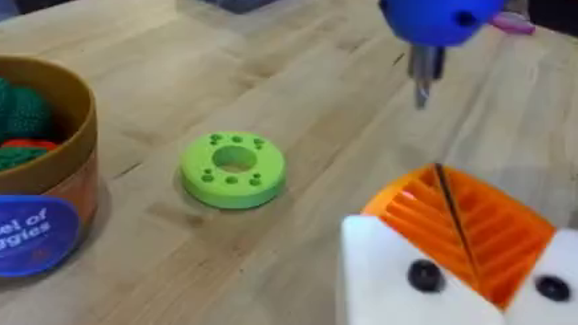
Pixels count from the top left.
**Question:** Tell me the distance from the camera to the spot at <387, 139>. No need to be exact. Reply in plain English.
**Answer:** Measured from the camera, the spot at <387, 139> is 502 millimeters away.

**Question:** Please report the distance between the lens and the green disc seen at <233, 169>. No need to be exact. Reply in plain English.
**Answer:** The depth at the green disc seen at <233, 169> is 430 millimeters.

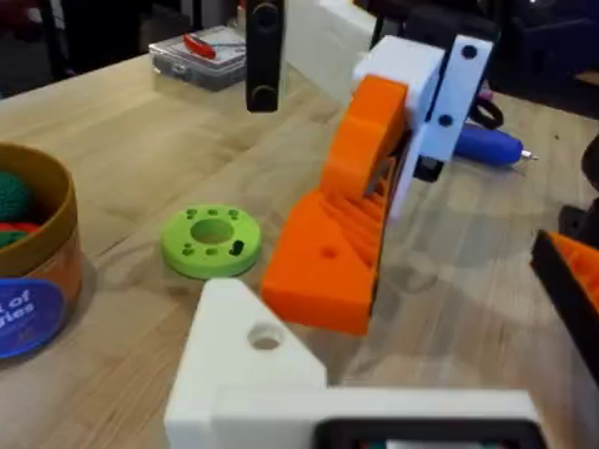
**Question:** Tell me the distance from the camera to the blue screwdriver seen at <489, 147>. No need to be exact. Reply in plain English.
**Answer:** Measured from the camera, the blue screwdriver seen at <489, 147> is 604 millimeters away.

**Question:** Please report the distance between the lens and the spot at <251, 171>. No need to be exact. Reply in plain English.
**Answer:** The depth at the spot at <251, 171> is 537 millimeters.

